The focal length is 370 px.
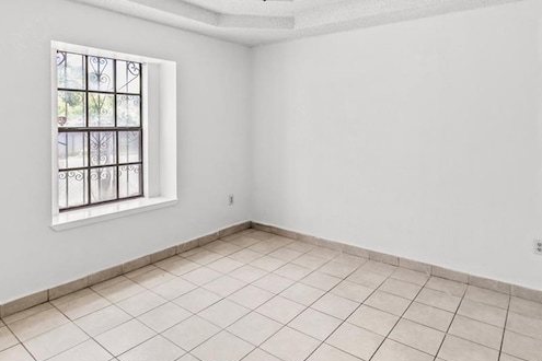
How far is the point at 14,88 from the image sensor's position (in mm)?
2629

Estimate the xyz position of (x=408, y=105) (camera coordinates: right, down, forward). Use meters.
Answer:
(1.31, -0.71, 3.59)

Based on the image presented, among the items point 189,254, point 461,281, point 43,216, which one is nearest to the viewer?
point 43,216

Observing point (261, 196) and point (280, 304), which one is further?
point (261, 196)

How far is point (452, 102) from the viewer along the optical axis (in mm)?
3338

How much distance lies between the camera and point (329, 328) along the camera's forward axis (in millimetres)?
2574

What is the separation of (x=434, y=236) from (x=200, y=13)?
307 cm

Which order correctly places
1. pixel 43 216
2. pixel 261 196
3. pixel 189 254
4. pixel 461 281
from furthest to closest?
1. pixel 261 196
2. pixel 189 254
3. pixel 461 281
4. pixel 43 216

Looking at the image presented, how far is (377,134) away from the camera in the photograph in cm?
381

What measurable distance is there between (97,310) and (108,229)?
797 mm

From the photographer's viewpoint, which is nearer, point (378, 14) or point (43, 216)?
point (43, 216)

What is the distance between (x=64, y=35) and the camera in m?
2.88

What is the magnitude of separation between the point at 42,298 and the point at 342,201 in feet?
9.76

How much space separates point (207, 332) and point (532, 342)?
2165mm

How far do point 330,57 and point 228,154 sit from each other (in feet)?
5.39

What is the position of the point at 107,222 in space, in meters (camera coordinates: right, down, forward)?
(-1.49, 0.38, 3.31)

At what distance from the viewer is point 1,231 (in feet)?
8.55

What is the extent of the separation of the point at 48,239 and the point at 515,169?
381 centimetres

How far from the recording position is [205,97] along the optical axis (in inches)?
166

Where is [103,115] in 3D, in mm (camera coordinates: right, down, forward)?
(-1607, -622, 3500)

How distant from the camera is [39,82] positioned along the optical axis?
2.77m

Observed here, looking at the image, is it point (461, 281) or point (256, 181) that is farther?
point (256, 181)

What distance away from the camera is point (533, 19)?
116 inches
